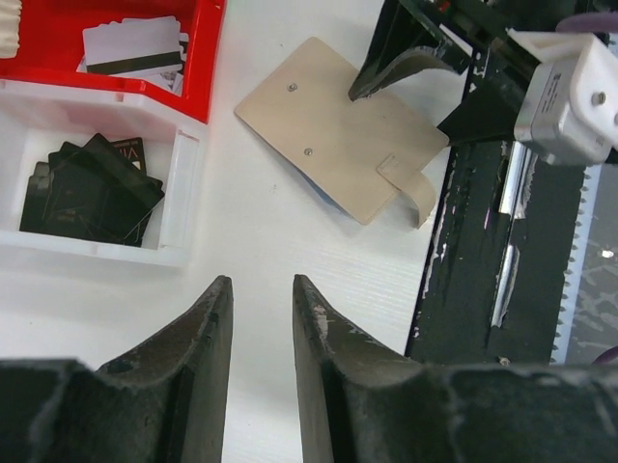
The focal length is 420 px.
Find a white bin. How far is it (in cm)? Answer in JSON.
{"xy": [14, 118], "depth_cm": 35.3}
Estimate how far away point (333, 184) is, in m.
0.349
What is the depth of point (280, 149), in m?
0.370
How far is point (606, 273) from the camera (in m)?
0.354
